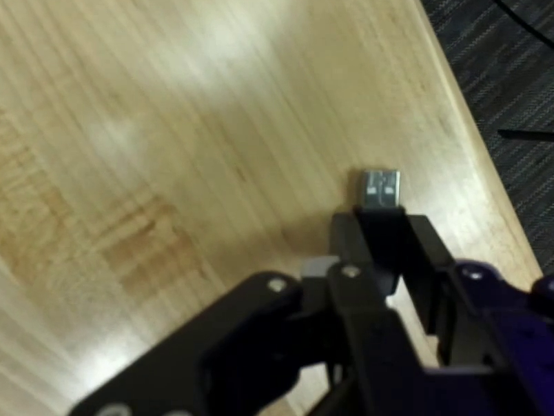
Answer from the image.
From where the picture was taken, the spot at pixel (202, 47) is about 0.16 meters away.
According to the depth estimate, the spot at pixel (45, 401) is 0.17 meters from the camera.
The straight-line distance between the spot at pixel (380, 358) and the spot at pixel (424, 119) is 0.11 meters.
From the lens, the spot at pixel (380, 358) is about 0.09 meters away.
